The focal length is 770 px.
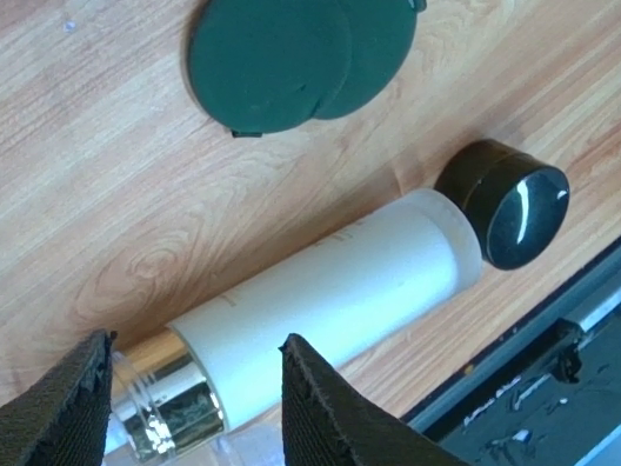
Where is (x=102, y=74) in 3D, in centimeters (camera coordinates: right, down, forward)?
(-6.1, -4.6, 21.7)

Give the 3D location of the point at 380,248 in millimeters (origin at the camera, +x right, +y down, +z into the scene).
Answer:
(24, 6, 277)

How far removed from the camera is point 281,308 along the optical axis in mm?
259

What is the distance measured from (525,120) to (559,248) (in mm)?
86

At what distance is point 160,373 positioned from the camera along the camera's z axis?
24.1 cm

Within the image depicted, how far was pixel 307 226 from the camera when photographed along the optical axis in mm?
291

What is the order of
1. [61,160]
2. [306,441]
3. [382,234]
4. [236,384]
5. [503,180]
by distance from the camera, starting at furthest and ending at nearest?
[503,180] → [382,234] → [236,384] → [61,160] → [306,441]

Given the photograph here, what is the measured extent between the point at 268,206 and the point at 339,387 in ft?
0.541

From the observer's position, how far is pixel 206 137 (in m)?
0.247

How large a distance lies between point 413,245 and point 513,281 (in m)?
0.124

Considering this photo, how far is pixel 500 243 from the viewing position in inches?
12.26

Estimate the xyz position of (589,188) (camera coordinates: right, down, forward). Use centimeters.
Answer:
(13.2, -2.1, 38.9)

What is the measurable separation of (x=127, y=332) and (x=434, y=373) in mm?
176

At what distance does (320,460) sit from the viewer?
0.097 meters

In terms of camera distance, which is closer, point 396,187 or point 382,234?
point 382,234

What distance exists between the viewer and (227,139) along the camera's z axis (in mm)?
253

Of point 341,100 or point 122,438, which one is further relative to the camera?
point 341,100

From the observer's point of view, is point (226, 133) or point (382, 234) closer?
point (226, 133)

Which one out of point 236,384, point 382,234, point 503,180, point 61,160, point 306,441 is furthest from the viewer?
point 503,180

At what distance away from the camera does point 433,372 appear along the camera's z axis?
1.253ft

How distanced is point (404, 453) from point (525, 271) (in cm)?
31.1

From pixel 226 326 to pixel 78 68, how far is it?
0.312ft

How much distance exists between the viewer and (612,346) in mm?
466
